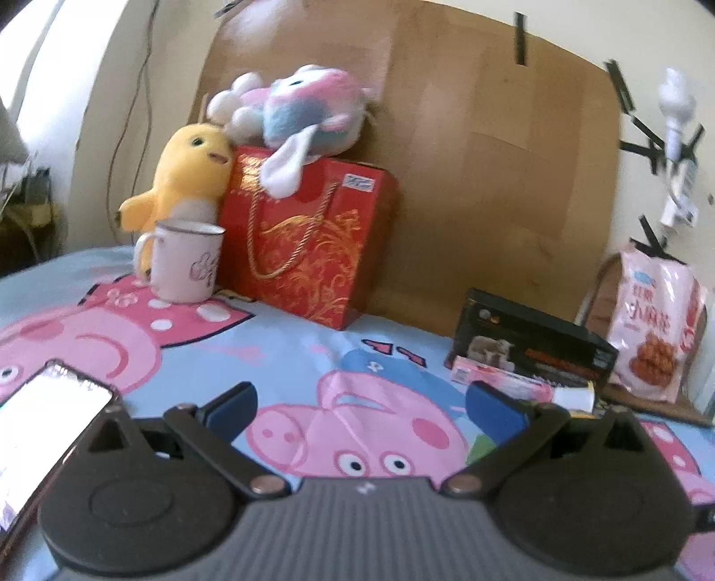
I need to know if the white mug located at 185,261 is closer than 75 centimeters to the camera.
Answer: yes
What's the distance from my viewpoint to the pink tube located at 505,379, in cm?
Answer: 32.3 centimeters
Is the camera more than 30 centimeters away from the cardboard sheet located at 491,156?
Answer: yes
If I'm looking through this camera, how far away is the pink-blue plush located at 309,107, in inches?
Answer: 13.0 inches
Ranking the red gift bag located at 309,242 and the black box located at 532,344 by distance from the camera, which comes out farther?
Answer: the red gift bag
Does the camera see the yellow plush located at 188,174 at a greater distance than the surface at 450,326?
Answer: no
